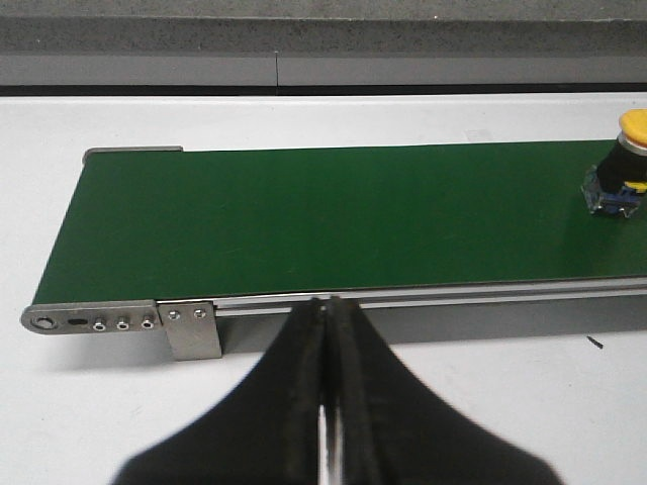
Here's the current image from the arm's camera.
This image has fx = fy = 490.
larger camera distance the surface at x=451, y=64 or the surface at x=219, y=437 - The surface at x=451, y=64.
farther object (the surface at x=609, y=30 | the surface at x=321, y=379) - The surface at x=609, y=30.
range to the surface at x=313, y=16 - 531mm.
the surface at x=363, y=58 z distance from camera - 574mm.
